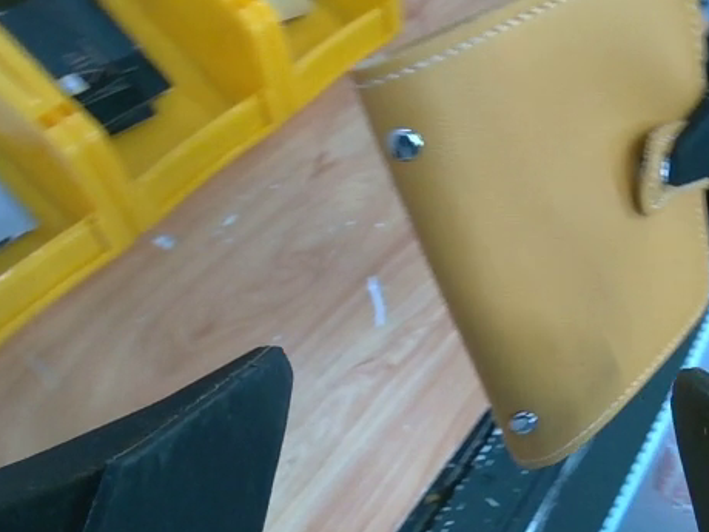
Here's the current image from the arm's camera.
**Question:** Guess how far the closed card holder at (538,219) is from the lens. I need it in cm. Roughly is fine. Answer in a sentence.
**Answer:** The closed card holder at (538,219) lies at roughly 14 cm from the camera.

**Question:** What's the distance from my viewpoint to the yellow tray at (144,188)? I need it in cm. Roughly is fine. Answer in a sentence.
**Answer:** Measured from the camera, the yellow tray at (144,188) is 37 cm away.

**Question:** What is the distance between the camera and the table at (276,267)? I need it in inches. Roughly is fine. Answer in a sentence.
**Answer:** The camera sees the table at (276,267) at a depth of 17 in.

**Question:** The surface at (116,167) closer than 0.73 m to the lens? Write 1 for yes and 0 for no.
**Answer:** 1

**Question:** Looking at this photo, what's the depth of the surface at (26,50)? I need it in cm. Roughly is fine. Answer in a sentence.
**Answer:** From where the picture was taken, the surface at (26,50) is about 40 cm away.

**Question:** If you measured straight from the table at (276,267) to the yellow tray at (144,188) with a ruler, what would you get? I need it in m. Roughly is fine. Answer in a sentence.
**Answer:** The distance separating the table at (276,267) and the yellow tray at (144,188) is roughly 0.10 m.

